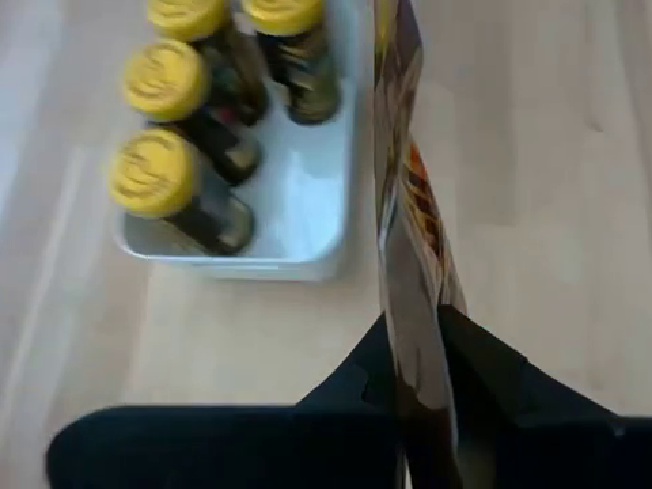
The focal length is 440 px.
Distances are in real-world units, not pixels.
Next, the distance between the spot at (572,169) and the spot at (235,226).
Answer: 0.257 m
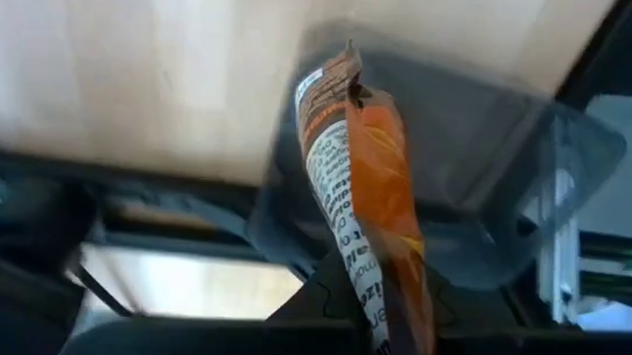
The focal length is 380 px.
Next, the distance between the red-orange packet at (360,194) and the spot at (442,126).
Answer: 0.234 m
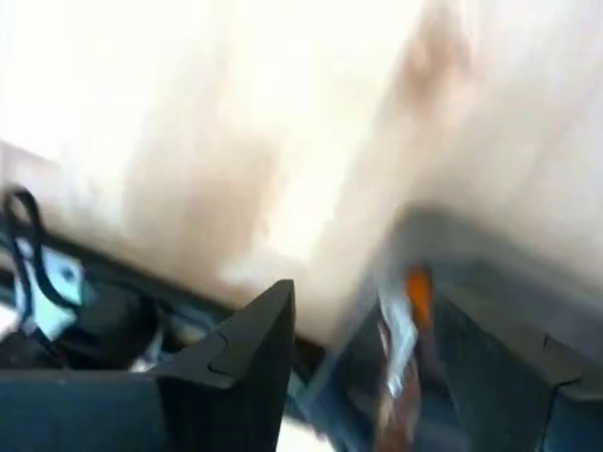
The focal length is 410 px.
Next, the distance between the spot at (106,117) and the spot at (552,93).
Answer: 0.270 m
